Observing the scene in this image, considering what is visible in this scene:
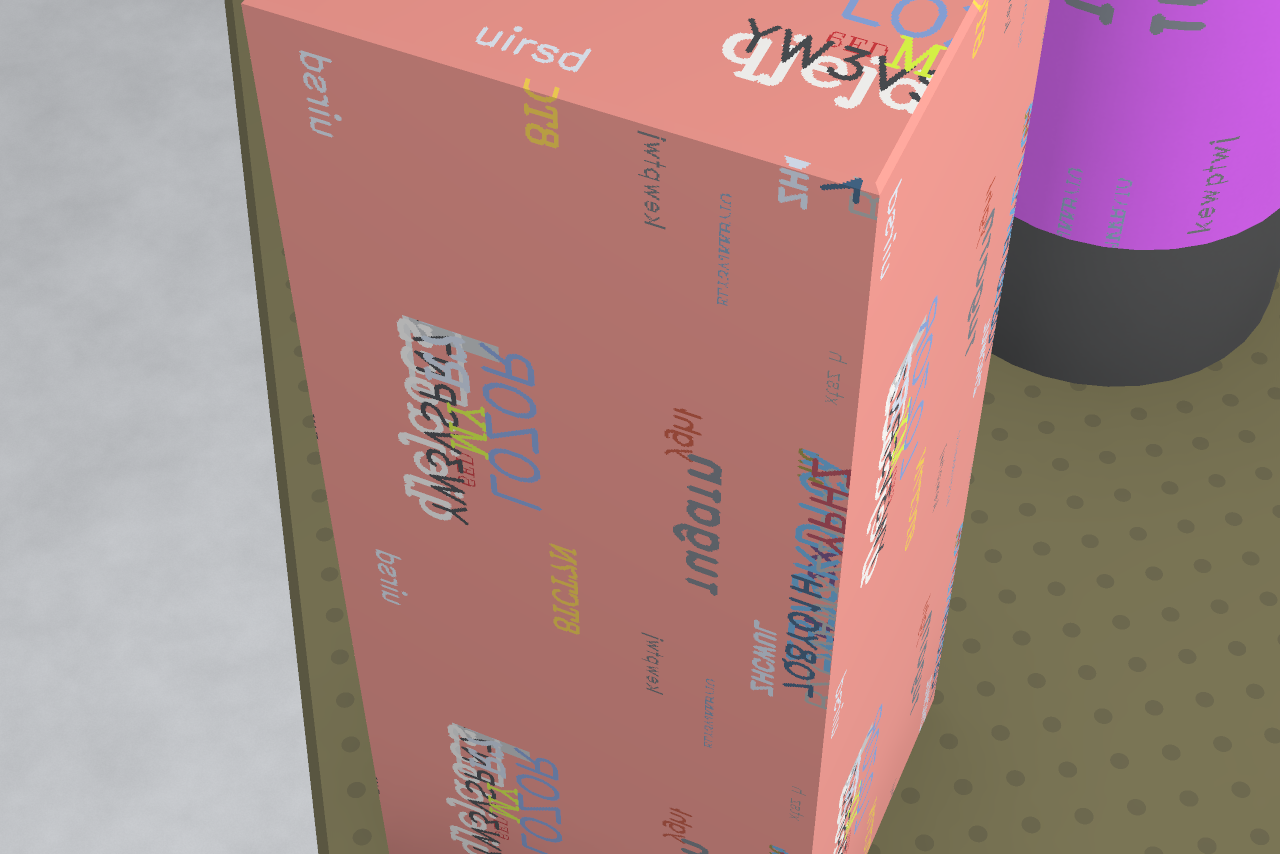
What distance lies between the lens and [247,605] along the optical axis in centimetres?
133.9

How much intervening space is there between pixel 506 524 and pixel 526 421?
24mm

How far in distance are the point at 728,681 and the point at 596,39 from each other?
102 mm

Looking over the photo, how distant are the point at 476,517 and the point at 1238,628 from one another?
183 mm

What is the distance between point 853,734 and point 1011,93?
10.2 centimetres

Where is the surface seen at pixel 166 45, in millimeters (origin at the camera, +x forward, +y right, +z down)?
(1645, -331, -267)

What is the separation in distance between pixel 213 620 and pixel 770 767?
103.4 centimetres

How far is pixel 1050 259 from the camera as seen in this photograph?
17.95 inches

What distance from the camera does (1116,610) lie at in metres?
0.443

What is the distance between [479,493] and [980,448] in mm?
179

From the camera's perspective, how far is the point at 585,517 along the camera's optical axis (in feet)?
1.007

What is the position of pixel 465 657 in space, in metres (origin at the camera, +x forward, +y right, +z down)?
(0.347, -0.026, 0.034)

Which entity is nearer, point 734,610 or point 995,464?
point 734,610

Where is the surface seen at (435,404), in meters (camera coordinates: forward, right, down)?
(0.302, -0.026, -0.003)

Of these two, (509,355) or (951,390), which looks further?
(951,390)

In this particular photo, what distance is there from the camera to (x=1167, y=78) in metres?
0.414

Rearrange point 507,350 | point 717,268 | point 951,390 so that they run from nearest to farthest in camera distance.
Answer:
point 717,268
point 507,350
point 951,390

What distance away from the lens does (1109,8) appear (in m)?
0.406

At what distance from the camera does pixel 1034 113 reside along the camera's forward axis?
432 millimetres

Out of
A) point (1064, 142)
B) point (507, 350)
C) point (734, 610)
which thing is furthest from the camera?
point (1064, 142)

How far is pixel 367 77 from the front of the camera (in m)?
0.262

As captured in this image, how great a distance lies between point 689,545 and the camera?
30.2 centimetres

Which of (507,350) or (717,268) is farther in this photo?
(507,350)
